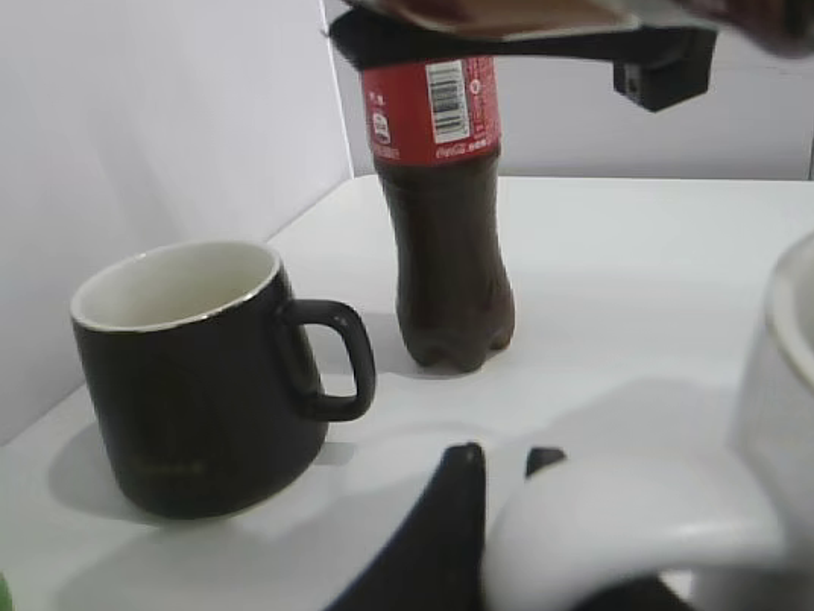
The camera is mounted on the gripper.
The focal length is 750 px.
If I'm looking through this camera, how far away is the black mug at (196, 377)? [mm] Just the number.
279

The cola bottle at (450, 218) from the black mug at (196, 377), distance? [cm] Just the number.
13

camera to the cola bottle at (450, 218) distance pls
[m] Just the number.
0.34

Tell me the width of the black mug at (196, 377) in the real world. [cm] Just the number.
11

